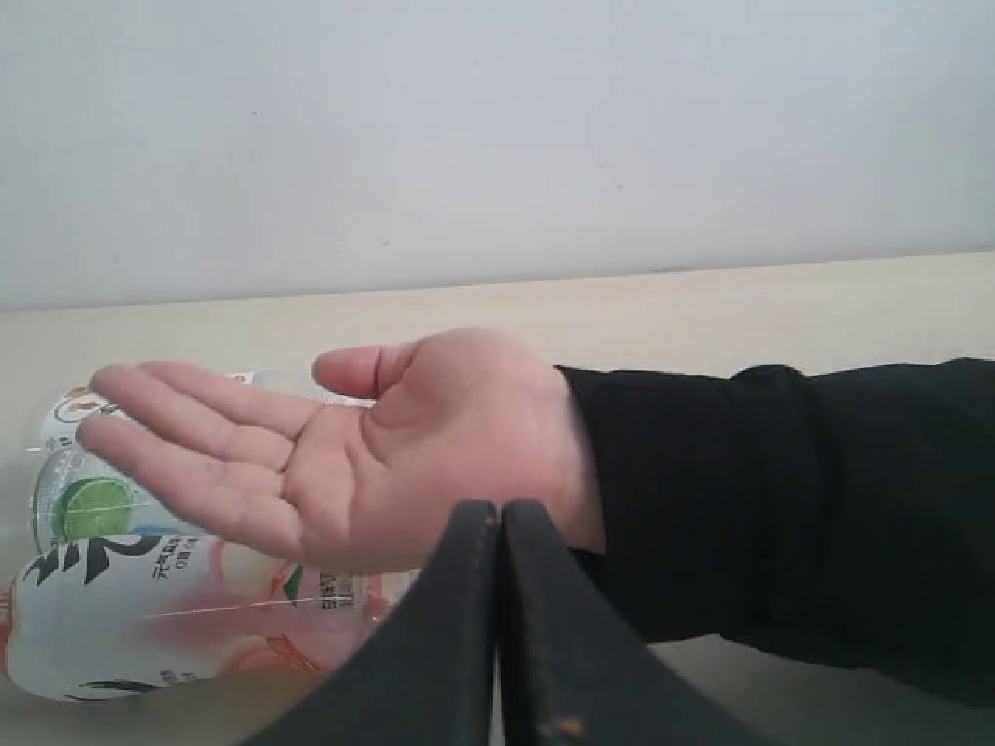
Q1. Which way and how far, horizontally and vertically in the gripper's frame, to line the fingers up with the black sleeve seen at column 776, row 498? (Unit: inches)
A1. Right: 3.0 in, down: 1.5 in.

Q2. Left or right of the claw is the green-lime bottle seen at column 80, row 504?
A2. Left.

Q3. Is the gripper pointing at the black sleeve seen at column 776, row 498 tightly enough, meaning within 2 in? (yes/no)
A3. No.

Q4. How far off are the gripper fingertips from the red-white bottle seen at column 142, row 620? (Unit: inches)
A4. 9.8 in.

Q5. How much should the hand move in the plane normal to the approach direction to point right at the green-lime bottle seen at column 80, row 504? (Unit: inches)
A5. Left: 7.8 in, down: 5.0 in.

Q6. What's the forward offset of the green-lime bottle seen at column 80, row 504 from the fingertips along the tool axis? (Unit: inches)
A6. 8.7 in.

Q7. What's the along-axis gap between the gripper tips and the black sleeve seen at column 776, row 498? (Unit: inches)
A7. 3.1 in.

